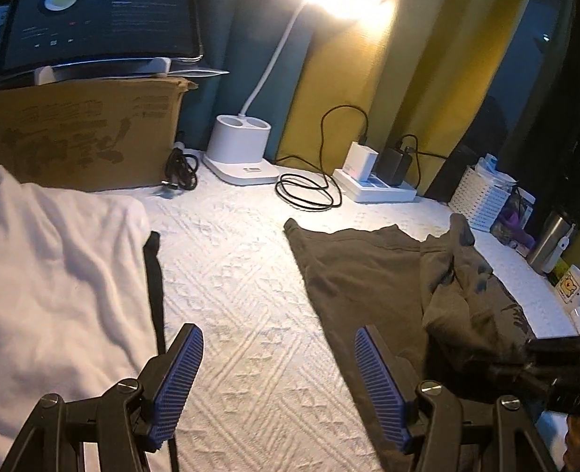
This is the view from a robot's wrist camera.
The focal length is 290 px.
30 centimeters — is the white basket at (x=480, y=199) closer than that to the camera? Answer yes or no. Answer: No.
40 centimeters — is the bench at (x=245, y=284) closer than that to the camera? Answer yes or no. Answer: Yes.
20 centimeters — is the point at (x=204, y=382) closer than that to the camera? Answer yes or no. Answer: Yes.
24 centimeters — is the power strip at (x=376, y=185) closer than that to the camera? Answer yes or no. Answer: No.
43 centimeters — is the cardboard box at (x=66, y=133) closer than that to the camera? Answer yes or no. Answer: Yes.
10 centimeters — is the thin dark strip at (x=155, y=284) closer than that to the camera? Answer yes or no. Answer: No.
